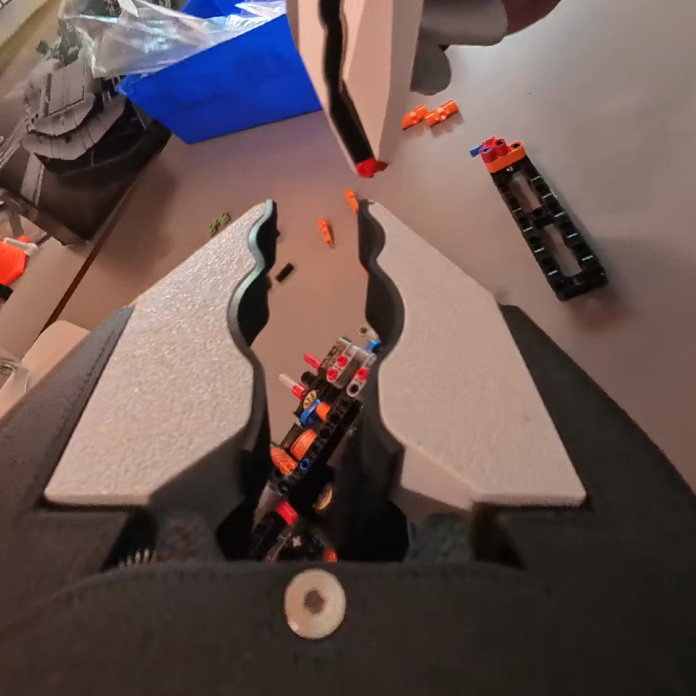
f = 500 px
Q: I want the depth gap: how far behind the spot at pixel 115,446 is the spot at pixel 314,523? Measure in inches.
A: 7 inches
Q: How far apart are the spot at pixel 314,523 and the spot at pixel 487,187 in real space, point to point? Measure in inches.
A: 8 inches
Q: how far is the spot at pixel 115,446 from the spot at pixel 687,11 in real life
Measure in inches.
A: 15 inches
Q: What is the depth value of the spot at pixel 687,11? Measure in inches.
A: 11 inches
